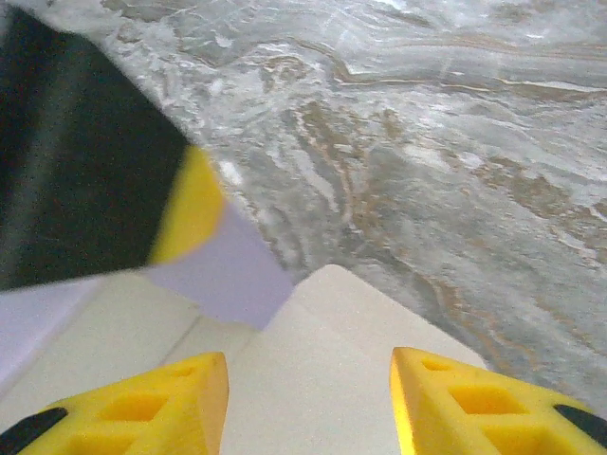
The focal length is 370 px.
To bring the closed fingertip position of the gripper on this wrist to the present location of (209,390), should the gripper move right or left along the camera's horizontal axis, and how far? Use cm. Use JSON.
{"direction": "left", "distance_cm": 2.2}

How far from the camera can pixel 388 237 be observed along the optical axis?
25.4 centimetres

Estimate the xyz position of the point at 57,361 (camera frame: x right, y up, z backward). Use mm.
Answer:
(-182, -98, -269)

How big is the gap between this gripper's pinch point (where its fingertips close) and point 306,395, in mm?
142

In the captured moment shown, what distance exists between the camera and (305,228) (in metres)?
0.272

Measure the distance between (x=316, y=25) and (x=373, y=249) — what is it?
0.257m

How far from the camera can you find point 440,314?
224 millimetres

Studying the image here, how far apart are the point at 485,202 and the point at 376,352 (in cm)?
12.4

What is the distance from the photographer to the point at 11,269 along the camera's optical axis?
7.5 centimetres

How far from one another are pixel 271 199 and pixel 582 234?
0.209 metres

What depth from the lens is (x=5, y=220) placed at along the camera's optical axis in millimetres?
76

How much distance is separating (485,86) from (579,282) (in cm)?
16.5

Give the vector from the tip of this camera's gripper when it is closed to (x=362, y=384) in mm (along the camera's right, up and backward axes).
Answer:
(33, -56, -122)

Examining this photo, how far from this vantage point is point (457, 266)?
234 millimetres

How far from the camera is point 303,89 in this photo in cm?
33.8

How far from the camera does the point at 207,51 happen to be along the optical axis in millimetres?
398

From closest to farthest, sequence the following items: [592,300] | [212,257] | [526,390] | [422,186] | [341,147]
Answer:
[526,390], [212,257], [592,300], [422,186], [341,147]

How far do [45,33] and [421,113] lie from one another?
10.50 inches

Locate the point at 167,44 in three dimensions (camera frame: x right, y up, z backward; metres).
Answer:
(-0.158, 0.212, -0.423)

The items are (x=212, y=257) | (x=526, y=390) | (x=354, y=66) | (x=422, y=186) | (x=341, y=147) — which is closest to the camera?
(x=526, y=390)

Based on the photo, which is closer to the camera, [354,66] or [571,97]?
[571,97]

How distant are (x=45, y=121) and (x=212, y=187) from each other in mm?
48

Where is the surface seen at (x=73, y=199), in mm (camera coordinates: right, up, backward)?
(-51, 6, -81)

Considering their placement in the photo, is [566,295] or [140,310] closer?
[566,295]

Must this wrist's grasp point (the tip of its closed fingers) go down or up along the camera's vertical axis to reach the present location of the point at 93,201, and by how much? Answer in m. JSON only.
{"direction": "up", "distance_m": 0.042}

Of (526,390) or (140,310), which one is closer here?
(526,390)

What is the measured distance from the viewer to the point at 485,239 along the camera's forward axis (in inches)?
9.35
